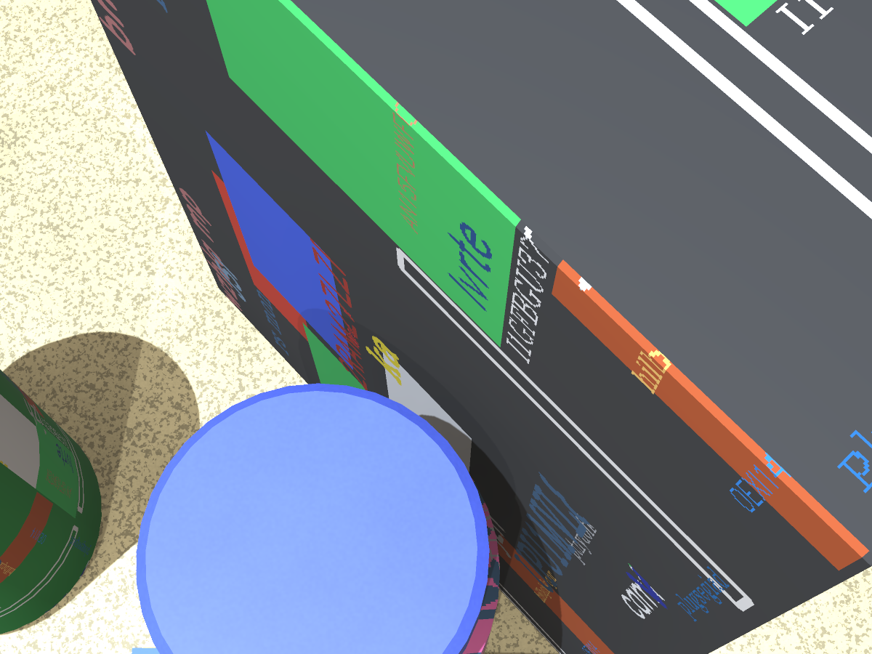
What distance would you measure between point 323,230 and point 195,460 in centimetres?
4.6

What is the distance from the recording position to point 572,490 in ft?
0.671

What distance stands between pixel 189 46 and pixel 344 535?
0.277ft

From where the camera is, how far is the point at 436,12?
0.498 feet

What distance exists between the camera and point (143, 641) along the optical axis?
34.1 centimetres

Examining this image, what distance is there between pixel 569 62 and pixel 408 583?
90 mm

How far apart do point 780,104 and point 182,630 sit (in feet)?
0.395

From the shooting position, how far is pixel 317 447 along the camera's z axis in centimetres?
20.5

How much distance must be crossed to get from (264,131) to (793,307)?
9.9 cm

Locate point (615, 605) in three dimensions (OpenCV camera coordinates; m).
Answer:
(0.035, 0.054, 0.238)

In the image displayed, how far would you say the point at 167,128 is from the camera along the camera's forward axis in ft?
0.875

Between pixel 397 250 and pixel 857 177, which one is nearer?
pixel 857 177

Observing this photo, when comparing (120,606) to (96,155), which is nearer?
(120,606)

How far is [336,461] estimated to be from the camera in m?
0.205

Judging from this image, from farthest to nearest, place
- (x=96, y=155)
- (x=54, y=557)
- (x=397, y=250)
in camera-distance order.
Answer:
(x=96, y=155) > (x=54, y=557) > (x=397, y=250)

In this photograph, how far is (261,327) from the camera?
36.1cm

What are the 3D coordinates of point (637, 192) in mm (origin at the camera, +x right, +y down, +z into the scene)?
(23, -16, 143)

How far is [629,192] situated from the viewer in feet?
0.468

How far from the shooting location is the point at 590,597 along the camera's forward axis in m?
0.252

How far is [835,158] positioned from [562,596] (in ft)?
0.509

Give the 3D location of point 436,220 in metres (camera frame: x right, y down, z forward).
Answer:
(0.000, -0.014, 0.164)

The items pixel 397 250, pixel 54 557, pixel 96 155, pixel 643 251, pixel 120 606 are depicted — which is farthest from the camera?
pixel 96 155

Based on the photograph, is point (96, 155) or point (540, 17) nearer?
point (540, 17)
